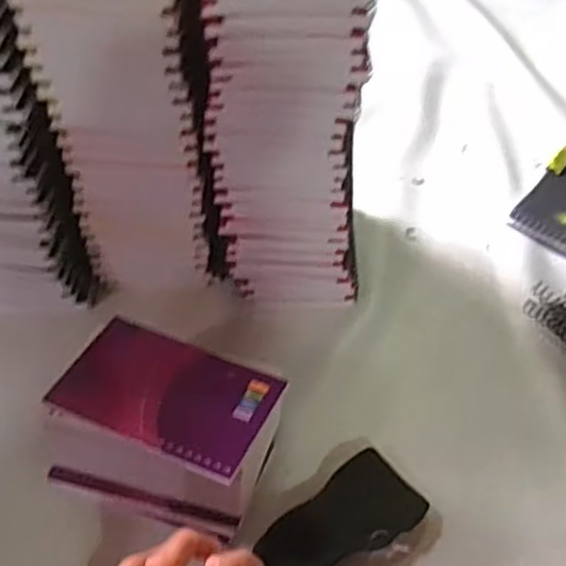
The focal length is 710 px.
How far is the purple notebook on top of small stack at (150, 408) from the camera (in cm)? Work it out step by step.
Endpoints: (74, 360), (259, 433)
Real size ≈ 12.6 cm
Apparent size = √((259 - 74)² + (433 - 360)²) = 199 px
Depth = focal length × real size / apparent size = 710 × 12.6 / 199 = 45.0 cm
